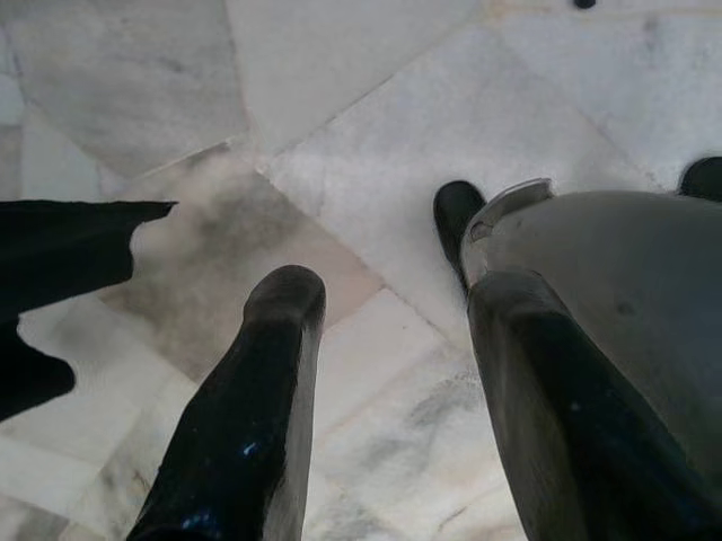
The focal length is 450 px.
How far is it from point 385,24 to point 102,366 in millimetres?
622

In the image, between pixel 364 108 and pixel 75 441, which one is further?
pixel 75 441

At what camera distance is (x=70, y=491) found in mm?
752

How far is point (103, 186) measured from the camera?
62.0 centimetres

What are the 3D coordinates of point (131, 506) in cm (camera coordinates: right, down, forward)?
(-37.0, 37.0, 72.6)

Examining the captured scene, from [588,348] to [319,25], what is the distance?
1.911 ft

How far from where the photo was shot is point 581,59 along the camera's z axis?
527 millimetres

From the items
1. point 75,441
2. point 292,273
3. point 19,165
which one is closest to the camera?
point 292,273

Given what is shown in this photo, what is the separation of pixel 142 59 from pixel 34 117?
7.06 inches

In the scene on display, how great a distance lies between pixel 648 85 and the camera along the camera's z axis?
1.724ft

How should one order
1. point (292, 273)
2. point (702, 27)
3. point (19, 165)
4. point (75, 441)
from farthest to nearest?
point (75, 441) → point (19, 165) → point (702, 27) → point (292, 273)

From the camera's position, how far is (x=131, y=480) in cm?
72.5

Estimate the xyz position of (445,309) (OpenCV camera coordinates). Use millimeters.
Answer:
(109, 44, 596)

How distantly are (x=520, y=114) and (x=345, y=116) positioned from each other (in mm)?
213

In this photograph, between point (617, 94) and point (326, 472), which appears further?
point (326, 472)

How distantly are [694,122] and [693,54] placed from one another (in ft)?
0.246

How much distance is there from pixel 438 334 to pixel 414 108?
0.289 meters

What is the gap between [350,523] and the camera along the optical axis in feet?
2.240

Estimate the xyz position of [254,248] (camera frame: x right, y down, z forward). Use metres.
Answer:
(-0.144, -0.037, 0.610)

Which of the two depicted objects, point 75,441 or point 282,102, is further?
point 75,441

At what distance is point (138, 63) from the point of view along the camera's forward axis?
1.911 ft

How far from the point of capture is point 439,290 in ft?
1.943

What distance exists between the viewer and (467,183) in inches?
22.17
